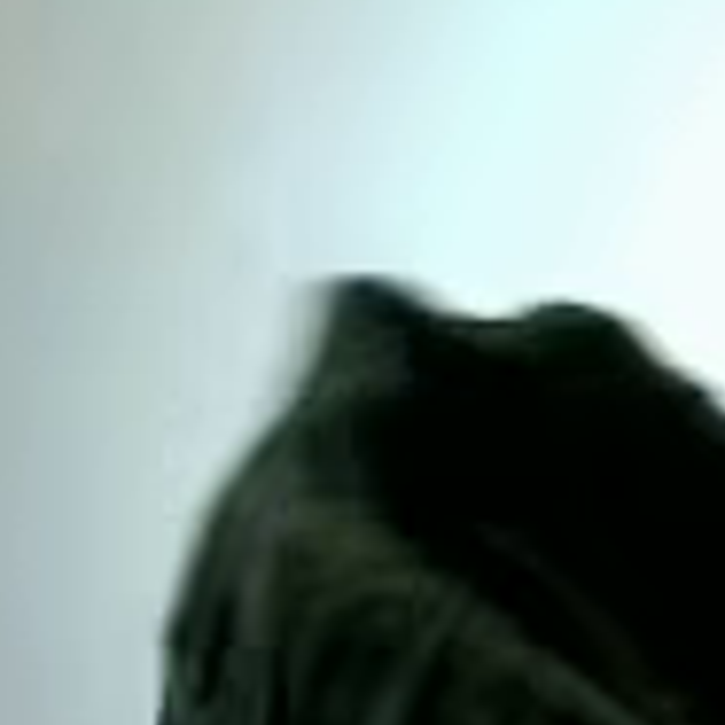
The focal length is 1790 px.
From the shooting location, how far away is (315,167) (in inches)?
13.78

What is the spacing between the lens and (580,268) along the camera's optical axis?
1.060ft

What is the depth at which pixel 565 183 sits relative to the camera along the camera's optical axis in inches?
12.85

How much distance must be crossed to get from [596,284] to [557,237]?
12 mm

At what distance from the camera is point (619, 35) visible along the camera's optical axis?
32.4 centimetres

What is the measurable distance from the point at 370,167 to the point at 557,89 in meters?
0.039

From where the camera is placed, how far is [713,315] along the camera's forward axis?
1.019 feet

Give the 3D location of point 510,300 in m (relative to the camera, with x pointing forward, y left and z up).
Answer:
(0.329, -0.027, 0.011)

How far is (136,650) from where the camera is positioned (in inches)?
14.21

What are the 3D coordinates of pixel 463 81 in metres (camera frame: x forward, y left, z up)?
(0.338, -0.018, 0.051)

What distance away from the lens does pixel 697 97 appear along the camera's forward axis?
1.038 ft

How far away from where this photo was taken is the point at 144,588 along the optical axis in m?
0.361

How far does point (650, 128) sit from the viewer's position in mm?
320

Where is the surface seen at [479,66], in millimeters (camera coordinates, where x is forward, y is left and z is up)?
(336, -21, 53)

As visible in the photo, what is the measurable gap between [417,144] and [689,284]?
6.0 cm
